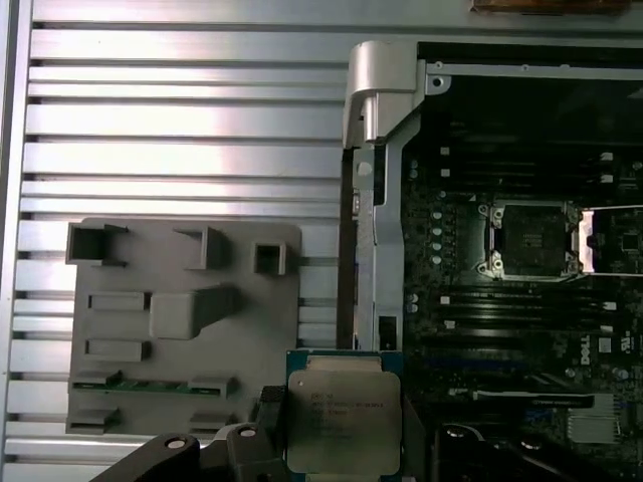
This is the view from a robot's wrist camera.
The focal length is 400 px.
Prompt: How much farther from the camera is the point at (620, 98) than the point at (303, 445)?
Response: 11.0 cm

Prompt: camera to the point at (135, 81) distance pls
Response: 40.8 cm

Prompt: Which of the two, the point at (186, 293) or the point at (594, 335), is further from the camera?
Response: The point at (594, 335)

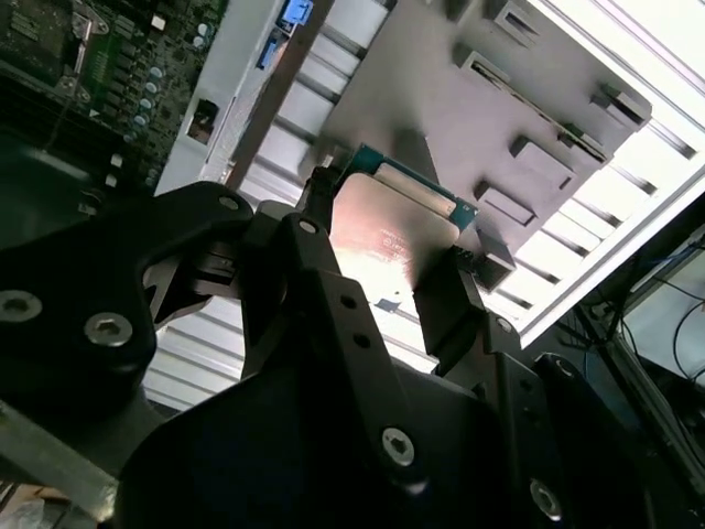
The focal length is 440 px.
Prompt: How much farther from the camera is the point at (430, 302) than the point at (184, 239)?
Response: 5.4 cm

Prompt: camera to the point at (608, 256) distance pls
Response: 43.2 cm

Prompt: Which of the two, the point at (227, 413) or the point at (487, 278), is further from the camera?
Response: The point at (487, 278)

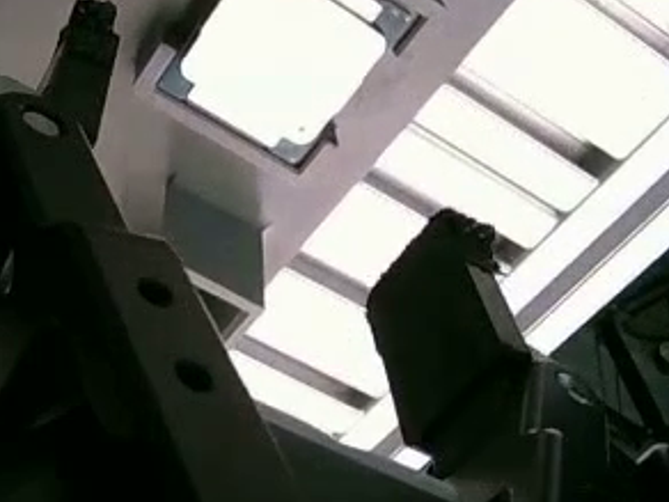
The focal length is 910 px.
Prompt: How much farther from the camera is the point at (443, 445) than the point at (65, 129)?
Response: 2.2 cm

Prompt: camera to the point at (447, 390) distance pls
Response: 13.4 cm

